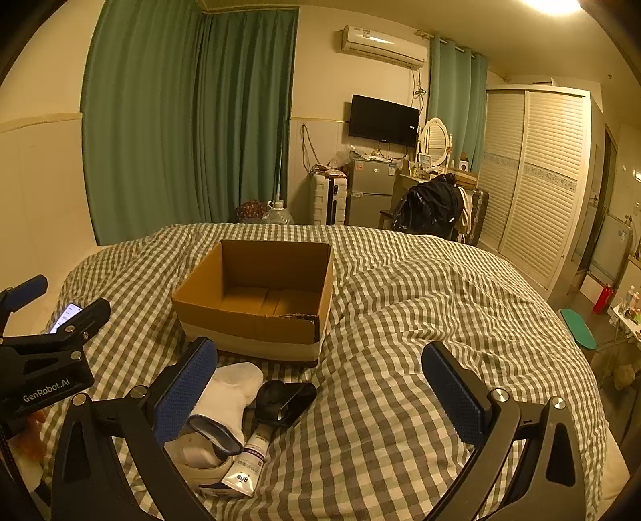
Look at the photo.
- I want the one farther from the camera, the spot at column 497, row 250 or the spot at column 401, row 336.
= spot at column 497, row 250
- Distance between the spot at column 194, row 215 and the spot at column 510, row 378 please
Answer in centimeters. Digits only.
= 249.8
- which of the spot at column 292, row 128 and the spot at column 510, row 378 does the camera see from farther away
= spot at column 292, row 128
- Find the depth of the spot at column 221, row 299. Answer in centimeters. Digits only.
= 46.5
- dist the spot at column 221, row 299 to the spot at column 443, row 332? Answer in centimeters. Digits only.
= 42.2
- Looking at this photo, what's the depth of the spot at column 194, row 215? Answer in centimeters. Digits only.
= 213.5
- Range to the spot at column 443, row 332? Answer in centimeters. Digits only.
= 38.1
